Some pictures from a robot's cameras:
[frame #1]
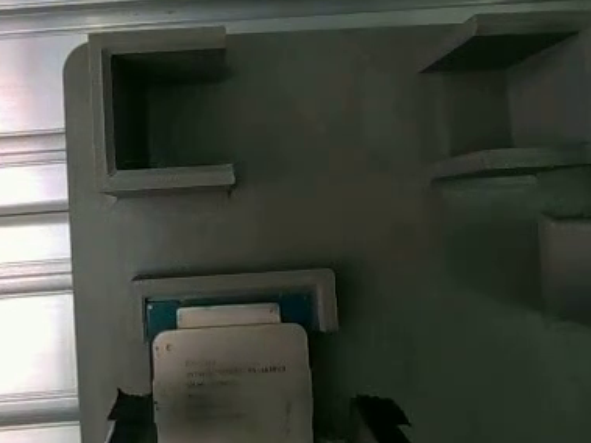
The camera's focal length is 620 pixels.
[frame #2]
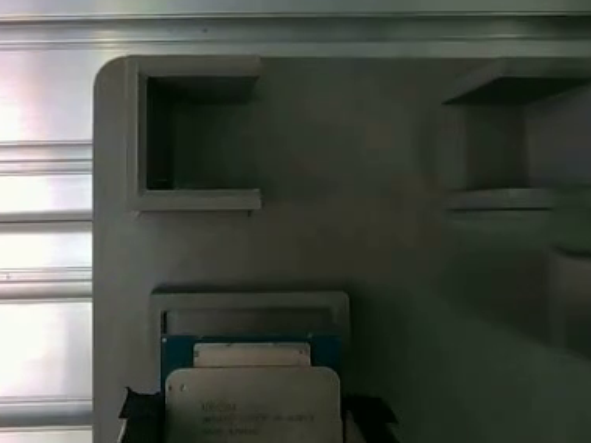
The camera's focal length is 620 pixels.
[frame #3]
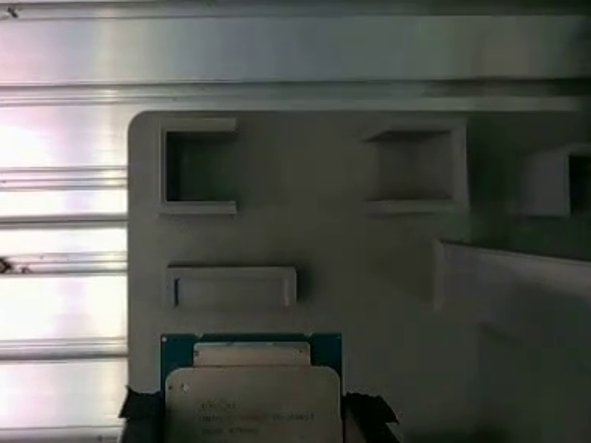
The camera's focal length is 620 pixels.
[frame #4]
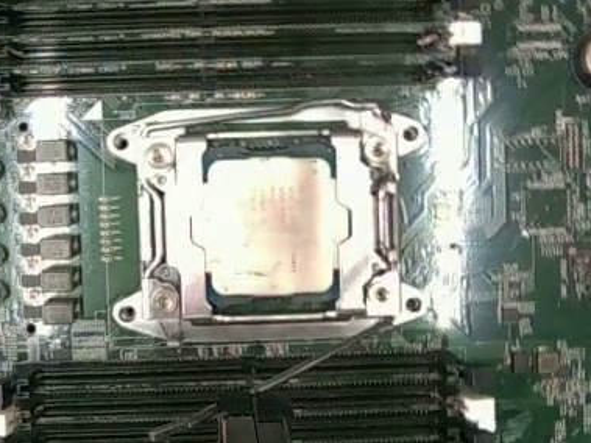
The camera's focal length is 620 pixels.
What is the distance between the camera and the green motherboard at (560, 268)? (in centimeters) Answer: The depth is 22.2 cm.
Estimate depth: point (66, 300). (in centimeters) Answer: Its depth is about 19.5 cm.
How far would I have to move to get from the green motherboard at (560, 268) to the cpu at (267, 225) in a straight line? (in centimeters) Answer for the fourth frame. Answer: Somewhere around 10.2 cm.
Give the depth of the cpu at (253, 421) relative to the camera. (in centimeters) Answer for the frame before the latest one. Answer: Roughly 15.1 cm.
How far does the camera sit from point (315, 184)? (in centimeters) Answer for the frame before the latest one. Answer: About 28.8 cm from the camera.
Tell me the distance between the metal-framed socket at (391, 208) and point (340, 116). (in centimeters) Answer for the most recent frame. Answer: My estimate is 3.4 cm.
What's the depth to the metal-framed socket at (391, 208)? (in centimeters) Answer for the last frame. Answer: 20.7 cm, roughly.
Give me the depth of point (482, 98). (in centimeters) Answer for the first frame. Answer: That's 19.3 cm.
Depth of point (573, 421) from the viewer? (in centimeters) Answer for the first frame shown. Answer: Looks like 20.1 cm.
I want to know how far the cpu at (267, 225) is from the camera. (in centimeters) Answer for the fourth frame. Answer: I'd estimate 19.8 cm.
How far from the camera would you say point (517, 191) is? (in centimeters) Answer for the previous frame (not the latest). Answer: About 29.8 cm.
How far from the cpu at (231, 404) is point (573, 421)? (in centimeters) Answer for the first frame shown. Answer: Just about 10.5 cm.
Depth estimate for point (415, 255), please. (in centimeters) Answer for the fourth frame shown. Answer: Roughly 21.5 cm.
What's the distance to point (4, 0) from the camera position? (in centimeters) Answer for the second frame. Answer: About 18.2 cm.
